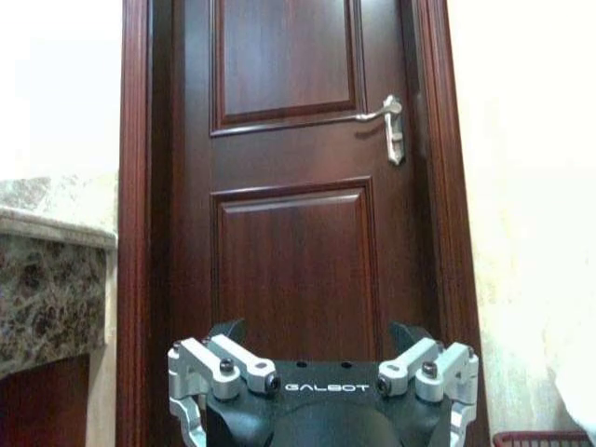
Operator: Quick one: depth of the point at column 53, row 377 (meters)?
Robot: 0.651 meters, roughly.
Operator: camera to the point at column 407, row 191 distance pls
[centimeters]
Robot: Maybe 80.4 centimeters.
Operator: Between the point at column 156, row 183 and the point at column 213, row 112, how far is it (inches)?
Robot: Best guess: 8.8 inches.
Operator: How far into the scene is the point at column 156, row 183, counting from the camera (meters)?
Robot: I'd estimate 0.793 meters.
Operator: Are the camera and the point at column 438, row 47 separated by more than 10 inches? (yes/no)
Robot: yes
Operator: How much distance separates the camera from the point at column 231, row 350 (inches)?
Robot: Roughly 5.9 inches from the viewpoint.
